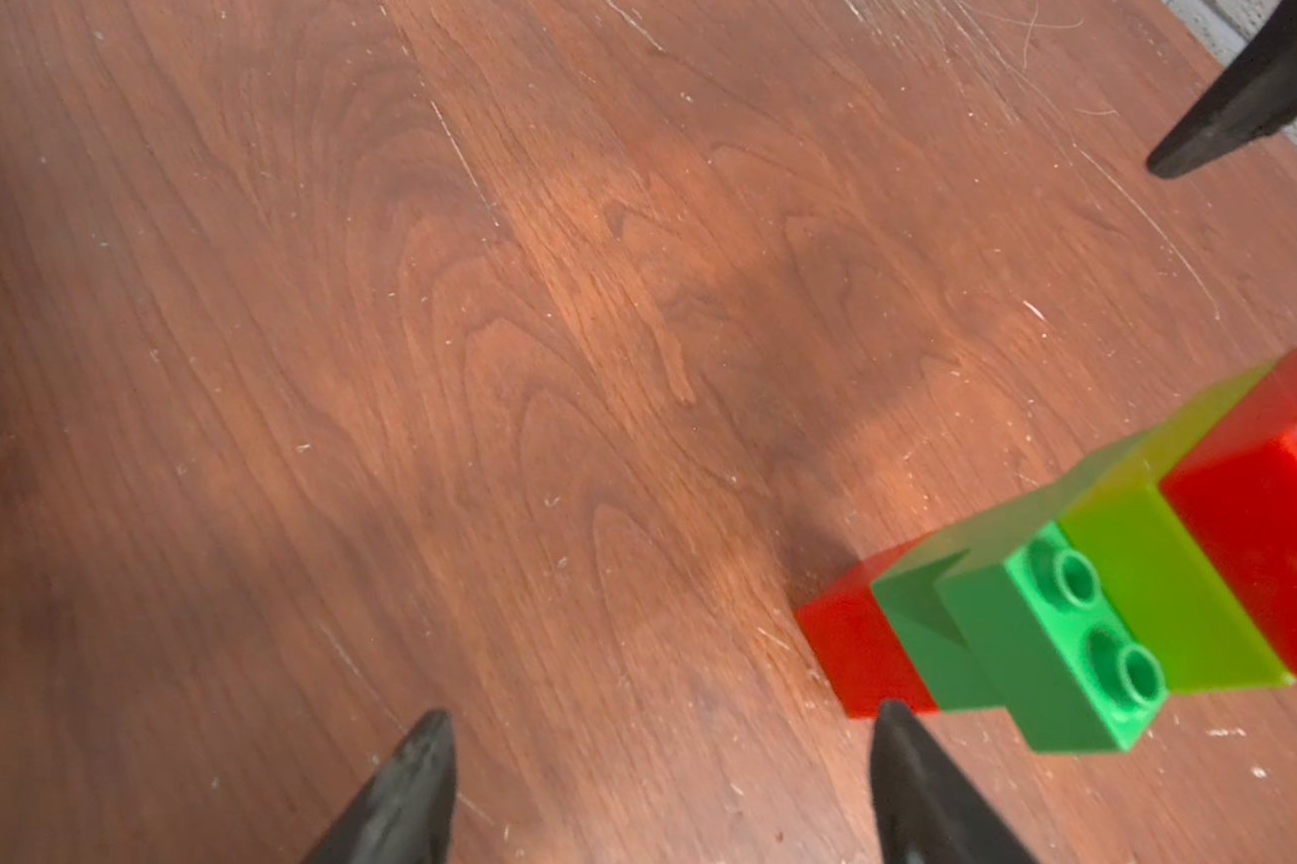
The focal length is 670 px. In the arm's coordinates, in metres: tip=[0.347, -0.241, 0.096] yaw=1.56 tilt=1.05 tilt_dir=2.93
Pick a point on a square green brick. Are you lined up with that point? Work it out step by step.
Square green brick: pixel (1081, 686)
Where the gripper would land if it went straight down: (559, 750)
Offset right in the image ≈ 0.064 m
Offset up in the image ≈ 0.006 m
Image right, in the arm's axes = (cos(yaw), sin(yaw)) = (cos(1.56), sin(1.56)) = (0.011, 1.000)
Image up, in the arm's axes = (-sin(yaw), cos(yaw)) = (-1.000, 0.011)
Move = offset right · image right + offset up · image up = 0.064 · (0.011, 1.000) + 0.006 · (-1.000, 0.011) = (-0.005, 0.064) m
New position = tip + move = (0.347, -0.241) + (-0.005, 0.064) = (0.342, -0.177) m
Distance to move = √((-0.005)² + 0.064²) = 0.064 m
Lined up (within 0.02 m)? 0.064 ≥ 0.02, so no
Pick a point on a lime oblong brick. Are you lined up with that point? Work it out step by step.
Lime oblong brick: pixel (1181, 611)
Where the gripper would land if it went straight down: (559, 750)
Offset right in the image ≈ 0.078 m
Offset up in the image ≈ 0.015 m
Image right, in the arm's axes = (cos(yaw), sin(yaw)) = (cos(1.56), sin(1.56)) = (0.011, 1.000)
Image up, in the arm's axes = (-sin(yaw), cos(yaw)) = (-1.000, 0.011)
Move = offset right · image right + offset up · image up = 0.078 · (0.011, 1.000) + 0.015 · (-1.000, 0.011) = (-0.014, 0.078) m
New position = tip + move = (0.347, -0.241) + (-0.014, 0.078) = (0.333, -0.163) m
Distance to move = √((-0.014)² + 0.078²) = 0.079 m
Lined up (within 0.02 m)? 0.079 ≥ 0.02, so no
